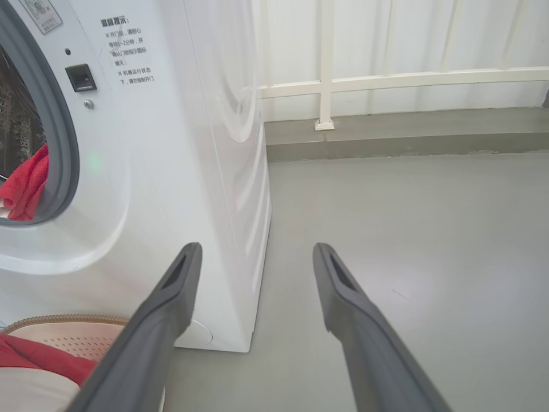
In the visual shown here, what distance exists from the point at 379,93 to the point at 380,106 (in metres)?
0.054

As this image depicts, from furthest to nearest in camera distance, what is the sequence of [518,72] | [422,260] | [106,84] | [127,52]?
[518,72] → [422,260] → [106,84] → [127,52]

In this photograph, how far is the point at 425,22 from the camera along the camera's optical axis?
41.20 inches

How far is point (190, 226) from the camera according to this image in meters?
0.307

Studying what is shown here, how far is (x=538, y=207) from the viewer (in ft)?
2.580

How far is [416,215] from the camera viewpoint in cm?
80.4

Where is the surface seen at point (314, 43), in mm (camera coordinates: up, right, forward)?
(603, 145, 1102)

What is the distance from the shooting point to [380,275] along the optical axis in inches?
25.03

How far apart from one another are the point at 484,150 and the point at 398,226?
54.8cm

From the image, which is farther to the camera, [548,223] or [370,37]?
[370,37]

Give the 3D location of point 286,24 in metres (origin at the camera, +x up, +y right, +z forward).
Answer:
(0.662, 0.041, 1.079)

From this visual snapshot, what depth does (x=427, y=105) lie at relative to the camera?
1.241 m

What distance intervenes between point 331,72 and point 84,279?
104.9cm

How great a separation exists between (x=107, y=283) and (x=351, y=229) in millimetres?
601

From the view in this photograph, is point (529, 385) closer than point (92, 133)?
No

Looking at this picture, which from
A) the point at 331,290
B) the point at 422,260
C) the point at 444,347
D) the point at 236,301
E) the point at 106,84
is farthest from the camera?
the point at 422,260

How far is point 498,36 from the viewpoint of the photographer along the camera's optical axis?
40.90 inches

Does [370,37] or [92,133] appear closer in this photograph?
[92,133]

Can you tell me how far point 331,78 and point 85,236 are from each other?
3.341 ft

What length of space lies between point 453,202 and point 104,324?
0.907 m

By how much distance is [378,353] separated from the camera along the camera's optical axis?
2.53 inches

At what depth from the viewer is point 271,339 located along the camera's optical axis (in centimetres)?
51.8

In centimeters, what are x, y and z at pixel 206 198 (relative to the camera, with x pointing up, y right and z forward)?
(0.8, -7.1, 28.8)
